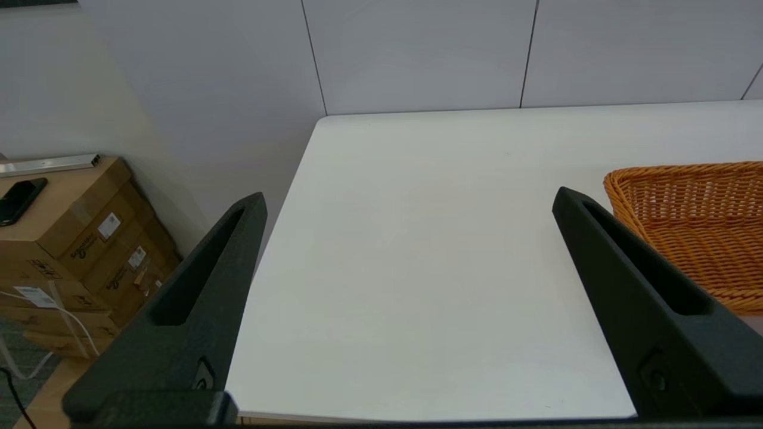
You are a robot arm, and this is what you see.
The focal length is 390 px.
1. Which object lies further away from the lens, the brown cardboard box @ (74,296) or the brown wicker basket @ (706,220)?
brown cardboard box
